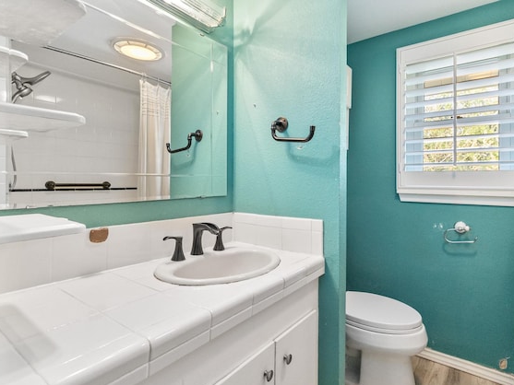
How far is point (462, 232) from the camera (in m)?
1.77
